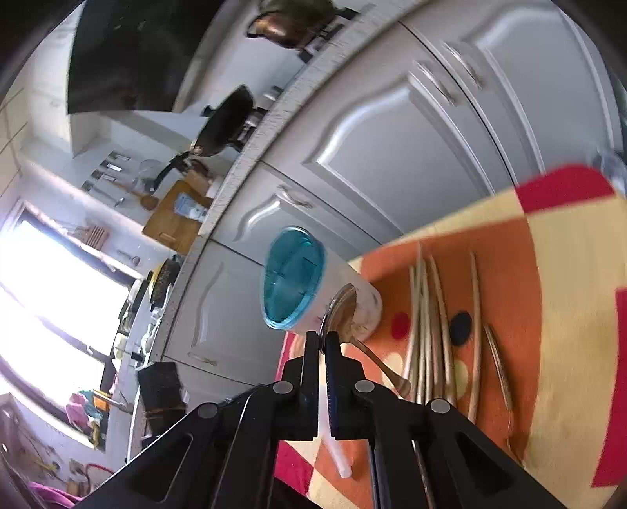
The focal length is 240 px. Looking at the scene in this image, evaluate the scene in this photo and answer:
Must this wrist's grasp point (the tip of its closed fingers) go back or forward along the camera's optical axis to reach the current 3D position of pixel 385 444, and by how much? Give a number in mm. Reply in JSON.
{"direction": "back", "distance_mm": 76}

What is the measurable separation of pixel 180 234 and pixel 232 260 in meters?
0.38

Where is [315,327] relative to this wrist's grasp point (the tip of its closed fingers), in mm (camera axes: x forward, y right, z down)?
(137, -2, 19)

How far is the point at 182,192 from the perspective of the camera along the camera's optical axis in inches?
41.18

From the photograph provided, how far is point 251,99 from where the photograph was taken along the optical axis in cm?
65.5

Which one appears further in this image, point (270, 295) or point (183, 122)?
point (183, 122)

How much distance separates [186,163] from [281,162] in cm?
74.8

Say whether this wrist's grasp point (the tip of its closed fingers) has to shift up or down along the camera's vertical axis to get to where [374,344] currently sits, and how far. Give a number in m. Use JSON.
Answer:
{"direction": "down", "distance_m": 0.049}

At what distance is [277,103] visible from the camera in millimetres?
370

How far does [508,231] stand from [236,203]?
2.203 feet

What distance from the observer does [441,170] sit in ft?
1.49

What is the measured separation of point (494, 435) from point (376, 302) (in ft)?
0.72

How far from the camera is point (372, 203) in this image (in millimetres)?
594

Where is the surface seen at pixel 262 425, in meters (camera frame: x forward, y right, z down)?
(0.061, -0.016, 0.044)

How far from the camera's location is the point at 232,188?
1.942 ft

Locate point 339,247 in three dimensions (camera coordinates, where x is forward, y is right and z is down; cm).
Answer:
(78.9, 7.6, -10.1)

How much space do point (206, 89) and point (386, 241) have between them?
106.3 centimetres

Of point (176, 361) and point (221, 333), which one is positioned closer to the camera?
point (176, 361)

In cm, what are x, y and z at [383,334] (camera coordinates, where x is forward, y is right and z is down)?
(29.2, 8.5, 7.2)

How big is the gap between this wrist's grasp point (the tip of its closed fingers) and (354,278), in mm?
167

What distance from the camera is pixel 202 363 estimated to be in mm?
721

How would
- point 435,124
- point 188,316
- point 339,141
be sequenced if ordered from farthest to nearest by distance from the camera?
point 188,316
point 339,141
point 435,124

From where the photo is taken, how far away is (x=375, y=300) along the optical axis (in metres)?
0.31

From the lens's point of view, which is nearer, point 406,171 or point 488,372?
point 488,372

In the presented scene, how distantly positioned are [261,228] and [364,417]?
0.75 metres

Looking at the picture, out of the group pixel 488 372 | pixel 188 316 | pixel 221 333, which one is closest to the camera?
pixel 488 372

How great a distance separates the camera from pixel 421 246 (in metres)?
0.30
